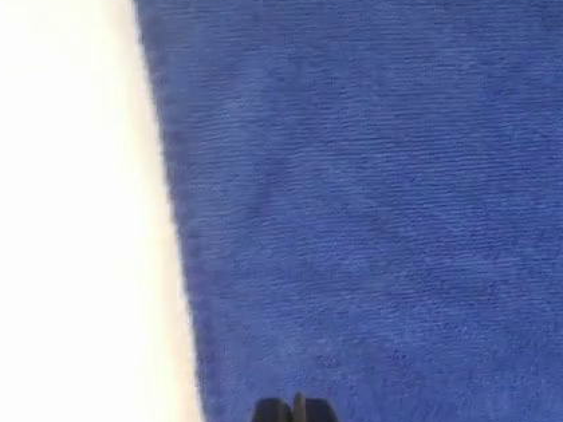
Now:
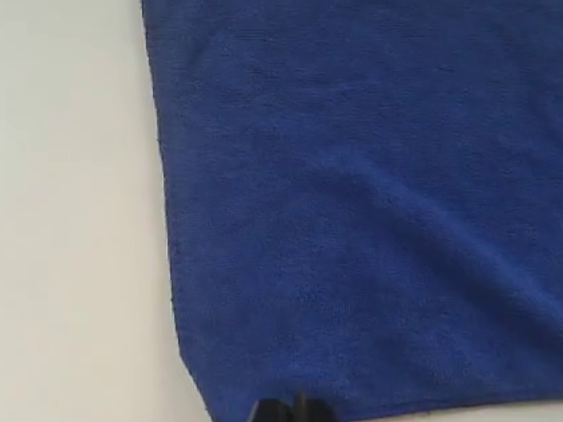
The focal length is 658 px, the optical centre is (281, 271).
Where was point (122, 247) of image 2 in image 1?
out of view
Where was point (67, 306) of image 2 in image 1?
out of view
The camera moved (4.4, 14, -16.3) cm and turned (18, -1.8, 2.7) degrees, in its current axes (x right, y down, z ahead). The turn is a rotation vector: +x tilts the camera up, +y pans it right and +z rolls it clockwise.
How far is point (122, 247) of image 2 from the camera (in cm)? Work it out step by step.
In image 1: out of view, so can't triangulate
Depth by eye ≈ 31.3 cm
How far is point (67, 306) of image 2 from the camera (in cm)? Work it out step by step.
In image 1: out of view, so can't triangulate
Depth by eye ≈ 30.2 cm
